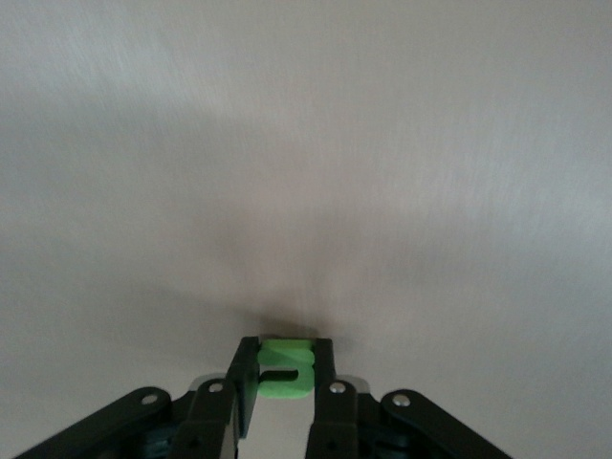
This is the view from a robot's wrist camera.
Estimate the camera's range to the green lowercase letter seen at (287, 368). [mm]
Answer: 152
Could you estimate how far the spot at (265, 279) is from the camera in mm?
Answer: 157
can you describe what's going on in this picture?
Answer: a black two-fingered gripper reaches in from the bottom, with a small green piece with a slot in it between its fingertips. behind it is a plain greyish surface with a faint brushed look and some soft shadows. nothing else is lying on the surface.
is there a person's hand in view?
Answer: no, there isn't
distance the spot at (282, 303) and the green lowercase letter seen at (287, 368)
[mm]
Answer: 27
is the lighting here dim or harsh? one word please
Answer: dim
Range to the spot at (279, 152) in mm?
Answer: 147
